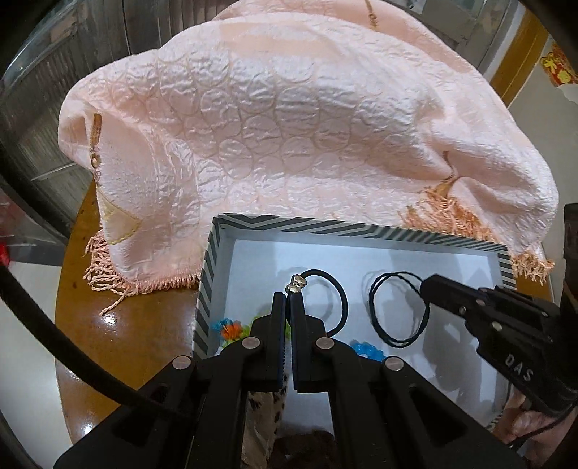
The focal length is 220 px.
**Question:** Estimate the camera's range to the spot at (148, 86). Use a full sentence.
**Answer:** The range from the camera to the spot at (148, 86) is 10.8cm.

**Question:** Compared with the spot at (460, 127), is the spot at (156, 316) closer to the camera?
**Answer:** Yes.

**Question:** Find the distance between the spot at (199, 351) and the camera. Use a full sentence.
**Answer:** From the viewpoint of this photo, the spot at (199, 351) is 11.1cm away.

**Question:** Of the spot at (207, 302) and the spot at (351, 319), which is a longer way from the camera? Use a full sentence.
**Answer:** Ranking the spot at (207, 302) and the spot at (351, 319) by depth, the farther comes out as the spot at (351, 319).

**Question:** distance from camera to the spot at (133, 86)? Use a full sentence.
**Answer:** As far as I can tell, the spot at (133, 86) is 10.5cm from the camera.

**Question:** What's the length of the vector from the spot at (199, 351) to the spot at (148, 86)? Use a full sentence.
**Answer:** The distance from the spot at (199, 351) to the spot at (148, 86) is 18.5cm.

